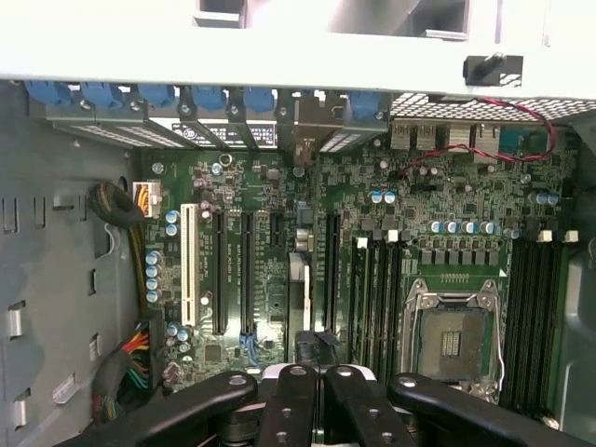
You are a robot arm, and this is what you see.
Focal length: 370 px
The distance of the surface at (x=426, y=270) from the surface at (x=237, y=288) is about 5.6 inches.
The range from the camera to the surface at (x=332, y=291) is 10.7 inches.
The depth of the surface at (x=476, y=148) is 9.4 inches.
